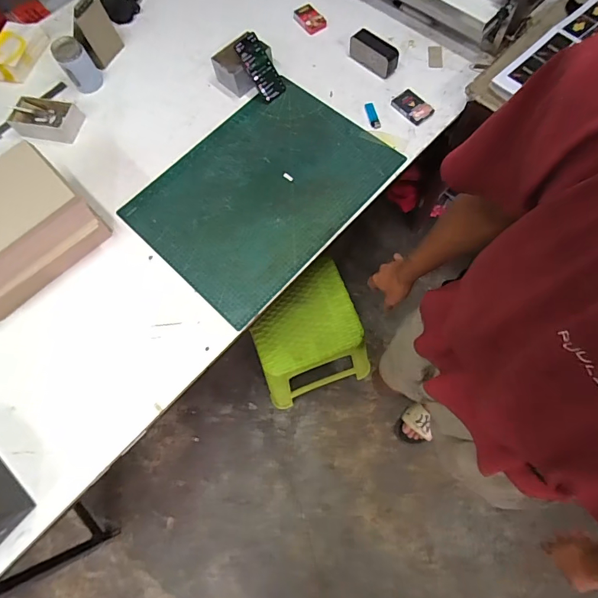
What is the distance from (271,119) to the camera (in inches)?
43.49

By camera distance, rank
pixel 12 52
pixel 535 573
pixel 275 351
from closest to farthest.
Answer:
pixel 275 351, pixel 12 52, pixel 535 573

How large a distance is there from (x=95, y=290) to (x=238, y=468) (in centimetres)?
84.8

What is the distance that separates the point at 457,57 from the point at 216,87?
725mm

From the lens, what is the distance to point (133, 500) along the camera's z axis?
4.762ft

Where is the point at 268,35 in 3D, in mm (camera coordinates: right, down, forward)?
(-95, -831, 1204)

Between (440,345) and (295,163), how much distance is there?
0.643 meters

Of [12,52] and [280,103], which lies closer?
[280,103]

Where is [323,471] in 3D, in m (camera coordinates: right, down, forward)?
(0.084, 0.587, 1.487)

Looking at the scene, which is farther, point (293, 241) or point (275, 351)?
point (275, 351)

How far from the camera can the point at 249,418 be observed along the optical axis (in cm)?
156.2

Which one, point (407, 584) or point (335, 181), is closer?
point (335, 181)

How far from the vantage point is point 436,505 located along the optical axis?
145.2 centimetres

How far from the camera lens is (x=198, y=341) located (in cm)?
91.1

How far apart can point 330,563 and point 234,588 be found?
12.31 inches

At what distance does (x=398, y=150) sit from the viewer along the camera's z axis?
1.039 m

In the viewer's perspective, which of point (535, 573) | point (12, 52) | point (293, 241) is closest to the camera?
point (293, 241)

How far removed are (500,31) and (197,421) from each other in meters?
1.568

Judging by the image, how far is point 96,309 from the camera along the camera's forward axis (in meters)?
0.956

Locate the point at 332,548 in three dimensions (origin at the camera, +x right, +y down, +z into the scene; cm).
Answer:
(10.8, 79.8, 142.1)

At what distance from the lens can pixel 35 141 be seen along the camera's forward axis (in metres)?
1.143

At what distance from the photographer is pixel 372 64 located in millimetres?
1112

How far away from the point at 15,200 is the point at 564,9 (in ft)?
4.989
